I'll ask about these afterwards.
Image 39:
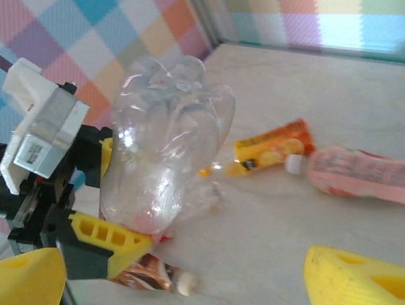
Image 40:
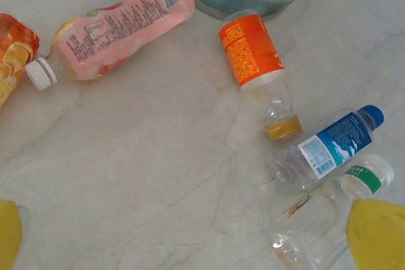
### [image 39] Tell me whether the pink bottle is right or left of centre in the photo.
right

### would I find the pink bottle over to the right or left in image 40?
left

